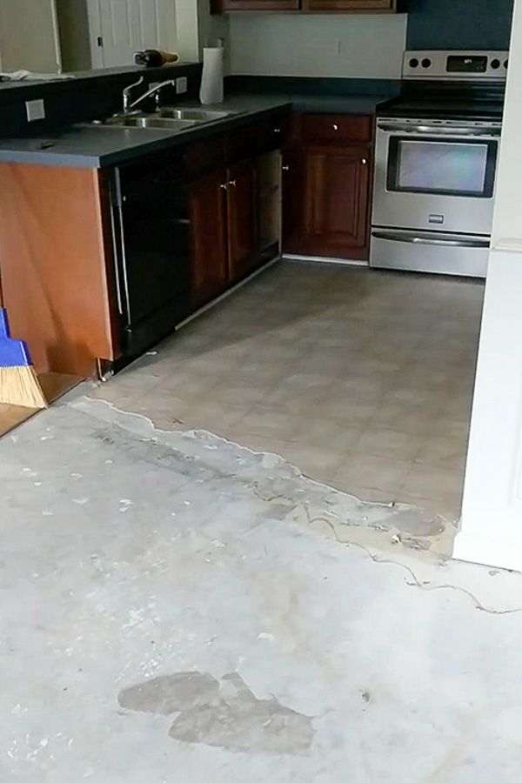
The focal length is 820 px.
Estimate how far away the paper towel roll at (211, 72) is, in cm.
458.2
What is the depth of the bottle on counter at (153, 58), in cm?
439.5
